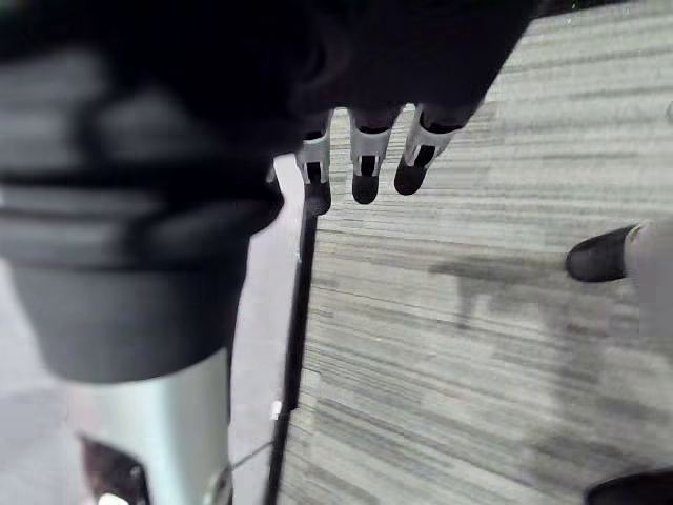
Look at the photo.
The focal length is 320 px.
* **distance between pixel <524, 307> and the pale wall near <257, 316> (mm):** 485
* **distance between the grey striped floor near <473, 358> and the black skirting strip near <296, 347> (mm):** 386
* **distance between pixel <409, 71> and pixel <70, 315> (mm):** 92
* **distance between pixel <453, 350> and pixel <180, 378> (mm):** 593
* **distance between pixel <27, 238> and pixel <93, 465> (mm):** 86
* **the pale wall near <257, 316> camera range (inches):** 24.8
